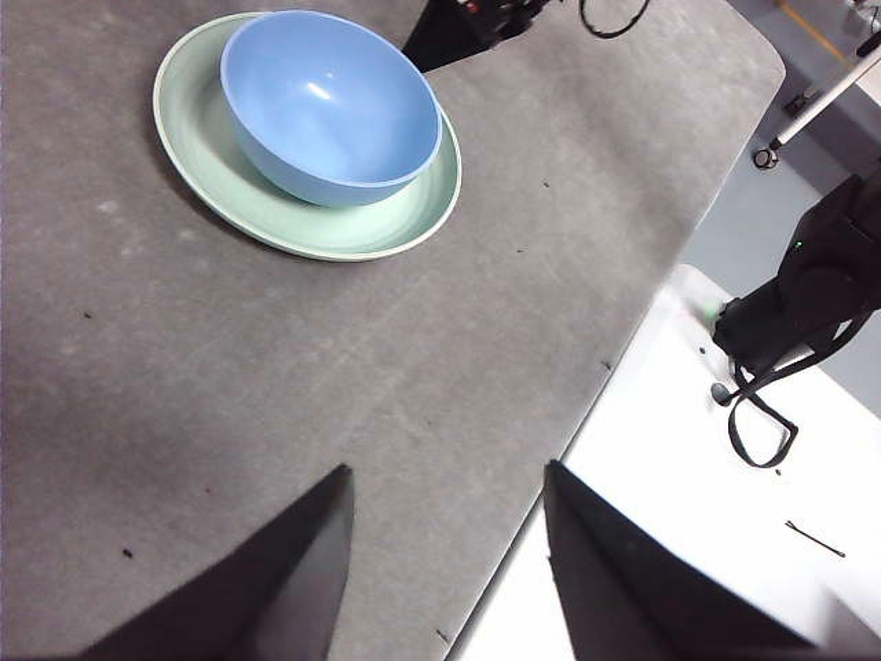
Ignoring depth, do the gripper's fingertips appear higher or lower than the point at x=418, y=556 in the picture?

higher

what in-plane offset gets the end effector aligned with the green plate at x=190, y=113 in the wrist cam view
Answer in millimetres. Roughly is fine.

left: 163 mm; up: 61 mm

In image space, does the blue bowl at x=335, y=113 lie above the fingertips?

yes

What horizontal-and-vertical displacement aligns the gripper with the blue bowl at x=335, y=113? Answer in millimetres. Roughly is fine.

left: 83 mm; up: 60 mm

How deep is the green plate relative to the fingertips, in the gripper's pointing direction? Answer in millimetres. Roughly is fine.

309 mm

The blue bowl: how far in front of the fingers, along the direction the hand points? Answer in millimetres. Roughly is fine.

365 mm

